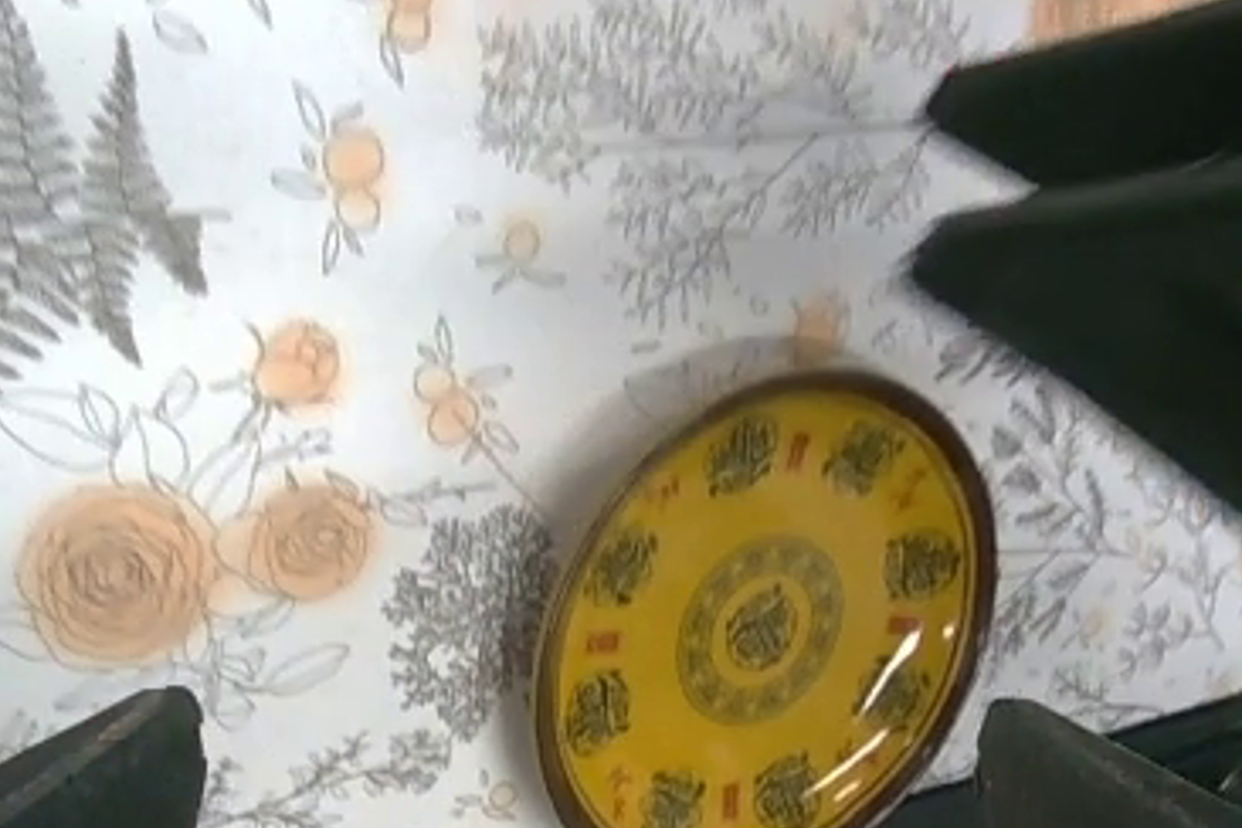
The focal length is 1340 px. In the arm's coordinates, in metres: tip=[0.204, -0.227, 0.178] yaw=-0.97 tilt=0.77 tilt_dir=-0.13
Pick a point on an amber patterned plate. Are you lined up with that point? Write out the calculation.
Amber patterned plate: pixel (768, 622)
Spot straight below the gripper: (187, 443)
Error right in the image ≈ 0.151 m
Error up in the image ≈ -0.070 m
Image right, in the arm's axes = (cos(yaw), sin(yaw)) = (cos(-0.97), sin(-0.97)) = (0.565, -0.825)
Image up, in the arm's axes = (-sin(yaw), cos(yaw)) = (0.825, 0.565)
Move = error right × image right + error up × image up = 0.151 × (0.565, -0.825) + (-0.070) × (0.825, 0.565) = (0.028, -0.164) m
Target = tip + move = (0.204, -0.227) + (0.028, -0.164) = (0.232, -0.391) m
Length of the move = √(0.028² + (-0.164)²) = 0.166 m
Lined up (within 0.02 m)? 0.166 ≥ 0.02, so no
